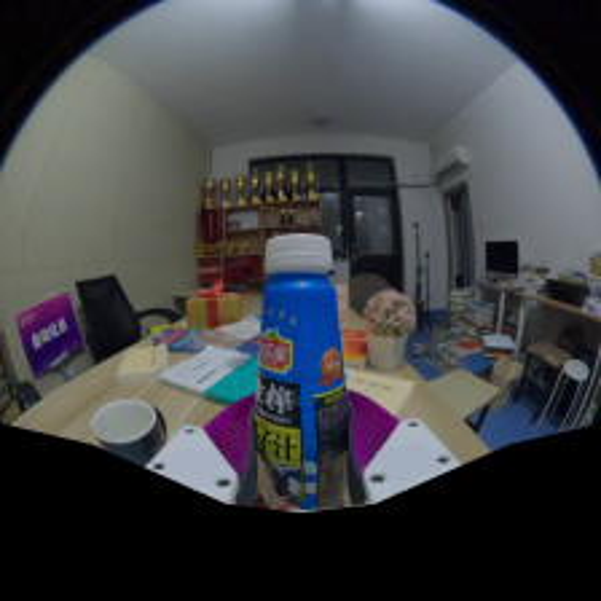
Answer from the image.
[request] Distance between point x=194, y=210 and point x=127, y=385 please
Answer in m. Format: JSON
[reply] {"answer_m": 3.23}
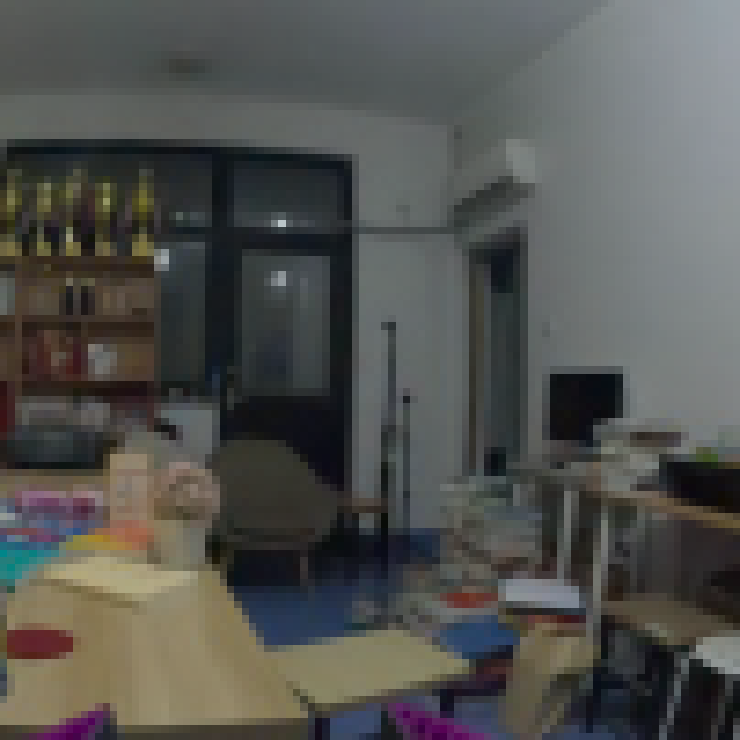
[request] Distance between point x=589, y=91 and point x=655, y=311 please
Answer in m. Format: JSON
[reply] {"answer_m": 1.22}
